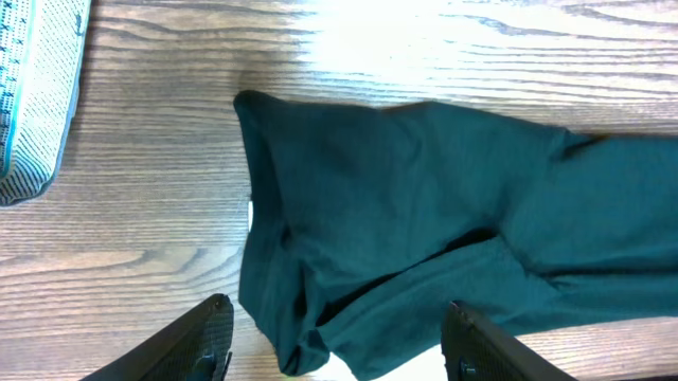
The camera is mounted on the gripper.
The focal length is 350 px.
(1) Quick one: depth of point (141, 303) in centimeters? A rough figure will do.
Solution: 28
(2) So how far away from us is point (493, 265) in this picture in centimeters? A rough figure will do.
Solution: 28
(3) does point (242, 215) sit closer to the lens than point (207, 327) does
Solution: No
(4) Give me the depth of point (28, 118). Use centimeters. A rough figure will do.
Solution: 18
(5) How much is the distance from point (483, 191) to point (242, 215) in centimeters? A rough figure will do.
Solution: 18
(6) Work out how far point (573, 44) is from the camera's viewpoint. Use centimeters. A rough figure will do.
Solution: 22
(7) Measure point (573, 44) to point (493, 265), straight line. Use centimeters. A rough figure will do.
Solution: 17
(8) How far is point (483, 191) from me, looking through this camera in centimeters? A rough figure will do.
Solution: 26
